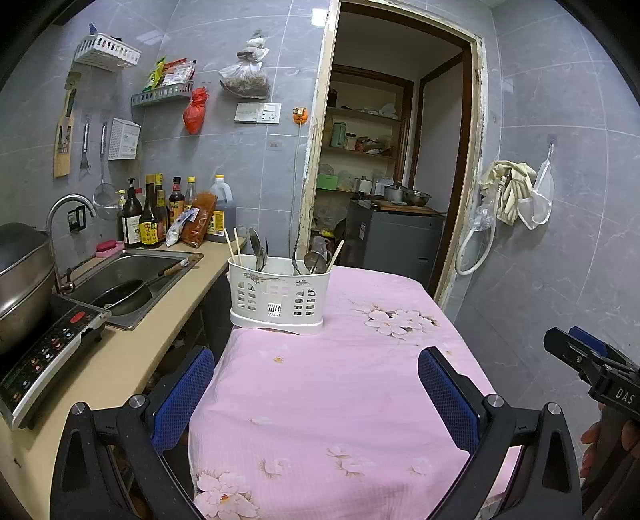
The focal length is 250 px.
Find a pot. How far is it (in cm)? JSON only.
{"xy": [412, 197], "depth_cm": 142.1}
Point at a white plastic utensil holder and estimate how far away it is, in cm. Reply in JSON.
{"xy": [276, 299], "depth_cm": 42.9}
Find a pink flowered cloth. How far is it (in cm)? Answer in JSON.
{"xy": [325, 425], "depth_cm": 27.8}
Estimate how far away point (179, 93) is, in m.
0.603
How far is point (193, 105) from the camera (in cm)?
66.1
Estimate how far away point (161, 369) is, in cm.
37.7
